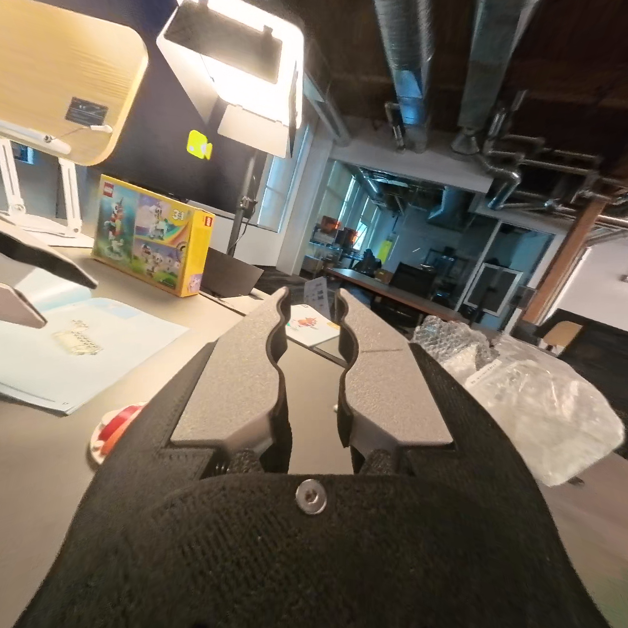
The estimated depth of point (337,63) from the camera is 342.9 cm.
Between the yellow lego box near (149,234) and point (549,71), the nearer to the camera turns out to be the yellow lego box near (149,234).
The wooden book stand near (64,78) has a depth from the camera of 43.8 cm.
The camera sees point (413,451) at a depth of 6.2 cm.
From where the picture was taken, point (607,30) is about 231.2 cm away.
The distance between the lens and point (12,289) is 15.6 cm.
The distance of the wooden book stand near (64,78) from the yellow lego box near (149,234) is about 30.7 cm.
